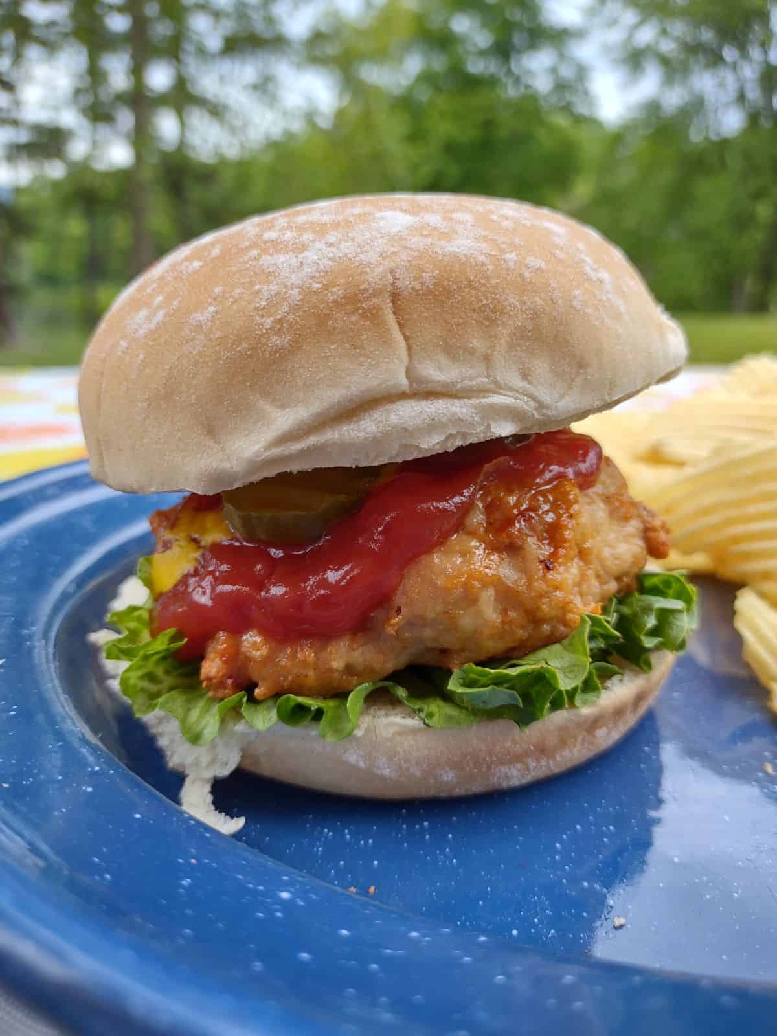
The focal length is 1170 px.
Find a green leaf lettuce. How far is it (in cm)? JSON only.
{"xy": [419, 687], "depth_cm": 21.0}
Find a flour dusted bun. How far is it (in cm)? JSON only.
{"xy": [362, 339], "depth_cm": 18.7}
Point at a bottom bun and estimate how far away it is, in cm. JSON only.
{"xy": [452, 751], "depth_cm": 20.3}
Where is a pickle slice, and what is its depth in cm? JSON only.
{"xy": [298, 502], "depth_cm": 21.0}
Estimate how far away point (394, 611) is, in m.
0.202
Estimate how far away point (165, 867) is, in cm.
16.4
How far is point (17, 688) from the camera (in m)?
0.207
